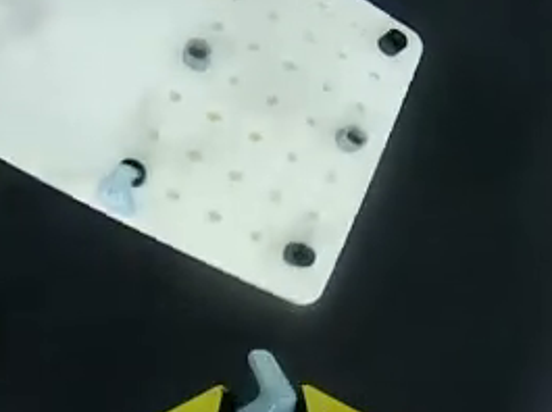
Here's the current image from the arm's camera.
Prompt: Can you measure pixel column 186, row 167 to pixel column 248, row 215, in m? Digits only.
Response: 0.034

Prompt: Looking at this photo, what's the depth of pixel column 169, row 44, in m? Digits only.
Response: 0.188

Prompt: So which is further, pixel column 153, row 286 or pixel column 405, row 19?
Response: pixel column 405, row 19

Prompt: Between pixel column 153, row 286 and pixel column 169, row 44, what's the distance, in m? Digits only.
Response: 0.109

